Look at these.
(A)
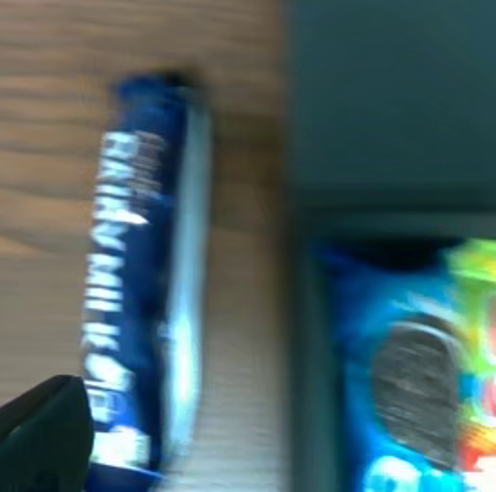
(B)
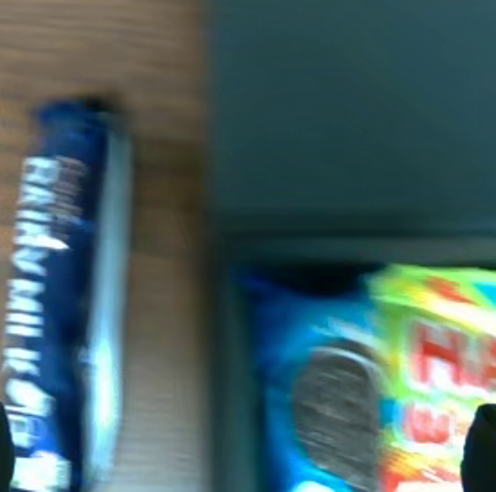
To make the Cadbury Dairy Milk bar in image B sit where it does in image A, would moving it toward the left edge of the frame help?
No
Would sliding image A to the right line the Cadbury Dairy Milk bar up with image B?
No
